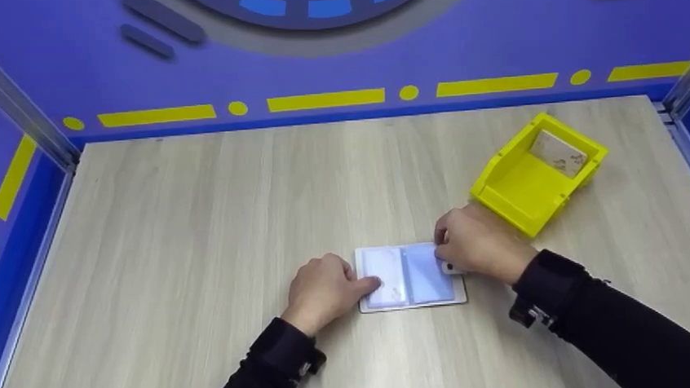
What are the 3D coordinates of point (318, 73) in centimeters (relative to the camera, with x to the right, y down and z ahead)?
(-4.5, -21.1, 76.2)

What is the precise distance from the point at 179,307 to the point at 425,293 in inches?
14.97

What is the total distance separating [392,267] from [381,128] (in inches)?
11.60

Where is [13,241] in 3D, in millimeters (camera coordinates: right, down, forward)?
(-570, 83, 751)

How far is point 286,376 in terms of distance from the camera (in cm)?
50.0

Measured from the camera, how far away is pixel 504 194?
27.24 inches

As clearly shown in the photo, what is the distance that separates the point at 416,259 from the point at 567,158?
1.044 ft

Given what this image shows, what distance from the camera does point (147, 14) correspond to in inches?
25.87

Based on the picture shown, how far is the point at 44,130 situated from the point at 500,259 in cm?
83.4

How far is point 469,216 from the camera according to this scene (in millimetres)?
587

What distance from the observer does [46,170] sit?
0.851 m

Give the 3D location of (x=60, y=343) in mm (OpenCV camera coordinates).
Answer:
(-429, 227, 652)

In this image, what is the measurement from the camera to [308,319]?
1.728ft

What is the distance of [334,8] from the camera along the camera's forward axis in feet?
2.169

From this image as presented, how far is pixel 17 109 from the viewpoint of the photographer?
77.0cm

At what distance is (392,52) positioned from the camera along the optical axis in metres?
0.735
